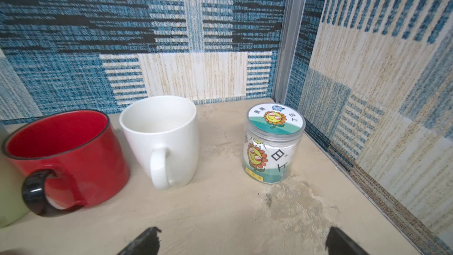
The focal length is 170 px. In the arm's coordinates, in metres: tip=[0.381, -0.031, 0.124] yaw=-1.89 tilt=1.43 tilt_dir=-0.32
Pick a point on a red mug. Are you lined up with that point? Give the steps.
Red mug: pixel (67, 154)
Spot straight below the gripper: below the picture
Offset right in the picture ≈ -0.166 m
Offset up in the picture ≈ 0.083 m
Picture right, in the arm's axes = (cos(yaw), sin(yaw)) = (cos(-1.89), sin(-1.89)) = (-0.314, -0.949)
Picture up, in the arm's axes = (-sin(yaw), cos(yaw)) = (0.949, -0.314)
Move = offset right * picture right + offset up * picture up = -0.166 * (-0.314, -0.949) + 0.083 * (0.949, -0.314) = (0.131, 0.131) m
Goal = tip + move = (0.381, -0.031) + (0.131, 0.131) = (0.512, 0.100) m
Distance to move = sqrt(0.131^2 + 0.131^2) = 0.185 m
Lined up (within 0.02 m)? 0.185 >= 0.02, so no
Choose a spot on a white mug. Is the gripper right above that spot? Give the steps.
White mug: pixel (162, 138)
Spot straight below the gripper: below the picture
Offset right in the picture ≈ -0.078 m
Offset up in the picture ≈ 0.096 m
Picture right, in the arm's axes = (cos(yaw), sin(yaw)) = (cos(-1.89), sin(-1.89)) = (-0.314, -0.949)
Picture up, in the arm's axes = (-sin(yaw), cos(yaw)) = (0.949, -0.314)
Move = offset right * picture right + offset up * picture up = -0.078 * (-0.314, -0.949) + 0.096 * (0.949, -0.314) = (0.116, 0.044) m
Goal = tip + move = (0.381, -0.031) + (0.116, 0.044) = (0.497, 0.013) m
Distance to move = sqrt(0.116^2 + 0.044^2) = 0.124 m
Lined up (within 0.02 m)? 0.124 >= 0.02, so no
